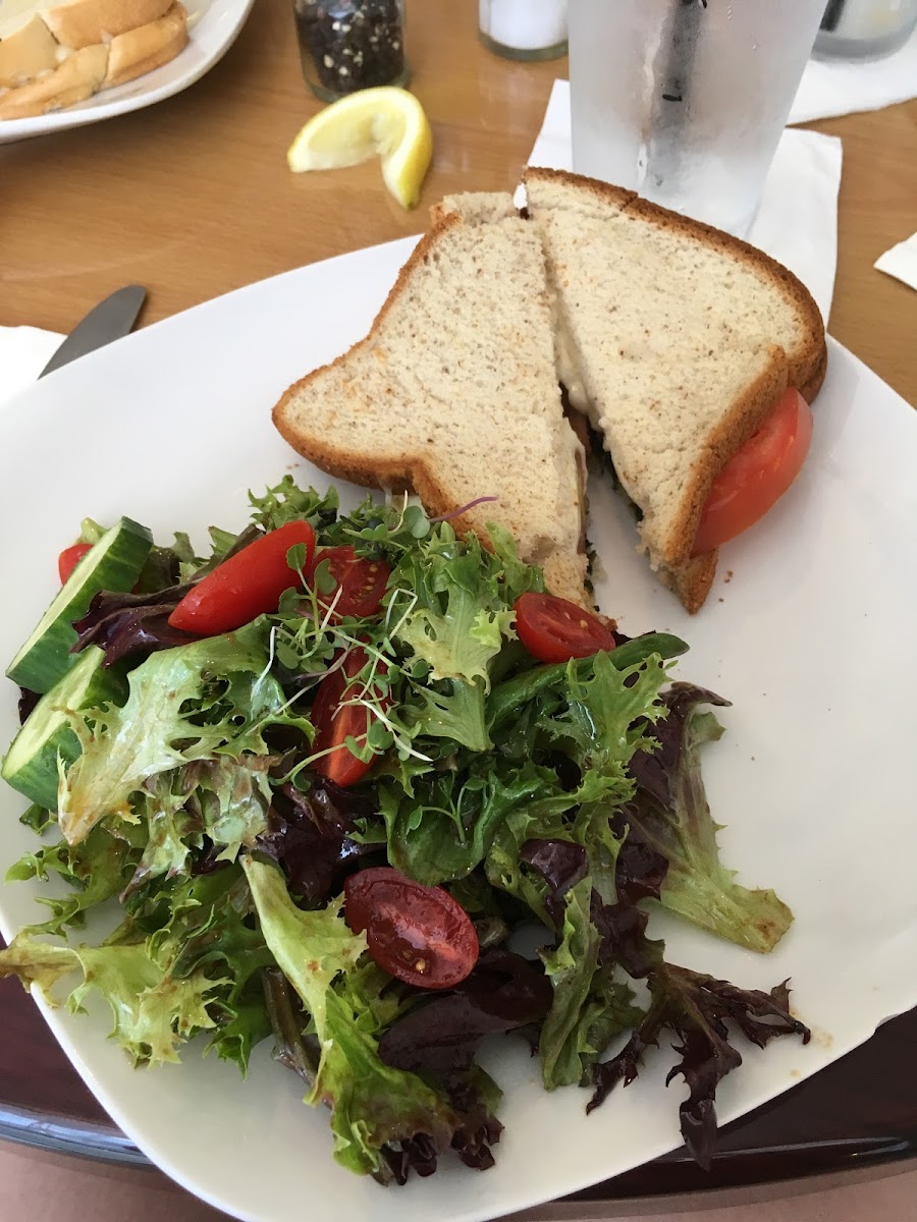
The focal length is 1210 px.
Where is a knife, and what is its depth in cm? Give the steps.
Location: (100, 326)
Edge pixels: (38, 375), (146, 289)
Size in the image = sqrt((146 - 38)^2 + (375 - 289)^2) = 138 px
Physical size: about 4.5 cm
Depth = focal length * physical size / size in the image = 1210 * 4.5 / 138 = 39.5 cm
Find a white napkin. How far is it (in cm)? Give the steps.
Location: (780, 208)
Edge pixels: (545, 117), (837, 225)
Size in the image = sqrt((837 - 545)^2 + (225 - 117)^2) = 311 px
Physical size: about 10.6 cm
Depth = focal length * physical size / size in the image = 1210 * 10.6 / 311 = 41.2 cm
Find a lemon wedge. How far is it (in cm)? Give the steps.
Location: (369, 139)
Edge pixels: (300, 132), (432, 145)
Size in the image = sqrt((432 - 300)^2 + (145 - 132)^2) = 133 px
Physical size: about 4.8 cm
Depth = focal length * physical size / size in the image = 1210 * 4.8 / 133 = 43.7 cm
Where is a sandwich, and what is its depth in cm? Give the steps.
Location: (582, 336)
Edge pixels: (274, 409), (821, 341)
Size in the image = sqrt((821 - 274)^2 + (409 - 341)^2) = 551 px
Physical size: about 16.6 cm
Depth = focal length * physical size / size in the image = 1210 * 16.6 / 551 = 36.5 cm
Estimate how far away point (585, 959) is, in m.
0.264
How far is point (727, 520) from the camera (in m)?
0.336
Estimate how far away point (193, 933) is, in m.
0.269
